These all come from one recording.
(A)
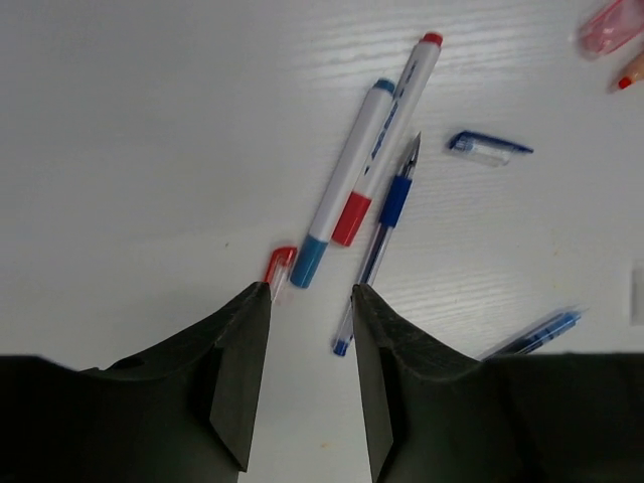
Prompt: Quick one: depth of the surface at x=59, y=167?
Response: 0.205 metres

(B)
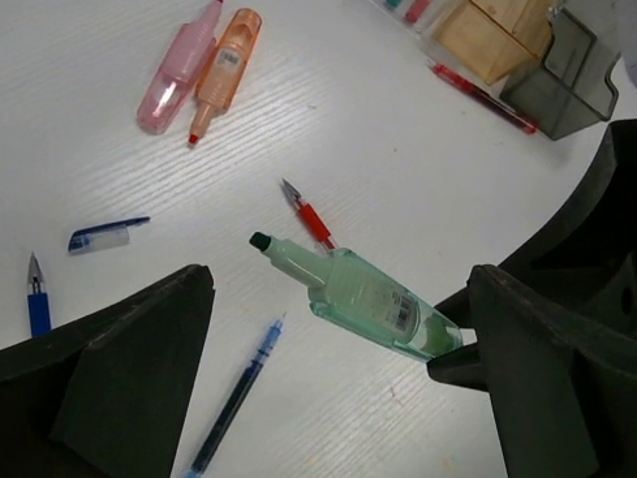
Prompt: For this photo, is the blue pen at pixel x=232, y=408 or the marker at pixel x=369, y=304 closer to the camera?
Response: the marker

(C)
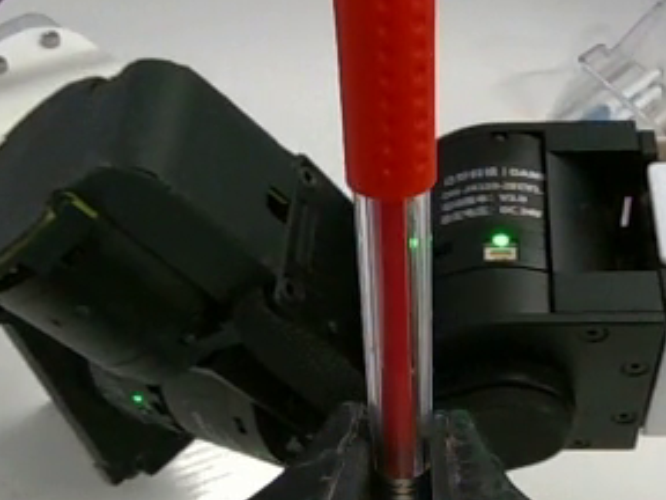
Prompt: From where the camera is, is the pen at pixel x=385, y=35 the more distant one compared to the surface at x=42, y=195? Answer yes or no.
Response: no

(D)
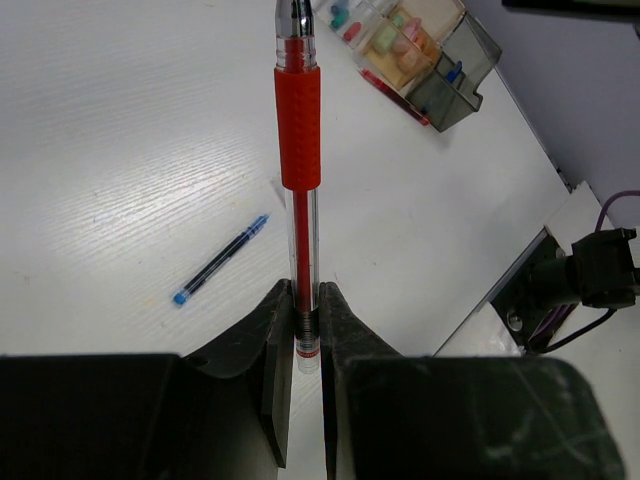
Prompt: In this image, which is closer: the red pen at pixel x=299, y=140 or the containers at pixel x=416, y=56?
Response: the red pen

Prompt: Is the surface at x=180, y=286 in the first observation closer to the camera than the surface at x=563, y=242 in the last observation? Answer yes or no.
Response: yes

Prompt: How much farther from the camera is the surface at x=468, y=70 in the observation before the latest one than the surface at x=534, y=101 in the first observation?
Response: 0.439 metres

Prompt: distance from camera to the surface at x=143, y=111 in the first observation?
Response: 0.203 metres

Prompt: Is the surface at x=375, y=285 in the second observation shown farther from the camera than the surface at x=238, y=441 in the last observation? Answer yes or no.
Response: yes

